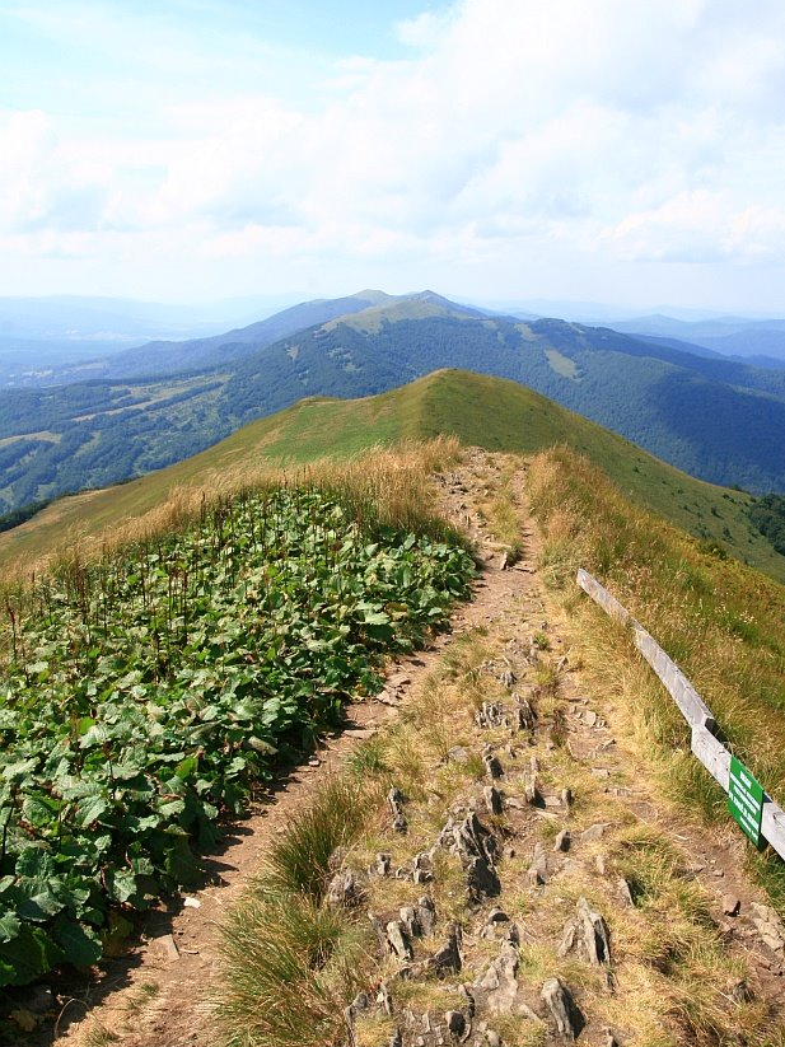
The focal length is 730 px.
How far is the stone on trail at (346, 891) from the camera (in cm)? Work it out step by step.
Edge pixels: (344, 869), (344, 908)
Physical size ≈ 28.0 cm
Apparent size = 908 − 869 = 39 px
Distance = focal length × physical size / apparent size = 730 × 28.0 / 39 = 524.1 cm
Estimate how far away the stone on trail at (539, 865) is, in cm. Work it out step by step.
Edge pixels: (539, 844), (539, 886)
Physical size ≈ 31.3 cm
Apparent size = 886 − 844 = 42 px
Distance = focal length × physical size / apparent size = 730 × 31.3 / 42 = 544.0 cm
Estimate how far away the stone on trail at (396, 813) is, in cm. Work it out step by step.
Edge pixels: (394, 787), (402, 833)
Physical size ≈ 39.8 cm
Apparent size = √((402 − 394)² + (833 − 787)²) = 47 px
Distance = focal length × physical size / apparent size = 730 × 39.8 / 47 = 618.2 cm
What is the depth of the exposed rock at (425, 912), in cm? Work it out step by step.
Edge pixels: (423, 895), (429, 934)
Physical size ≈ 26.8 cm
Apparent size = √((429 − 423)² + (934 − 895)²) = 39 px
Distance = focal length × physical size / apparent size = 730 × 26.8 / 39 = 501.6 cm
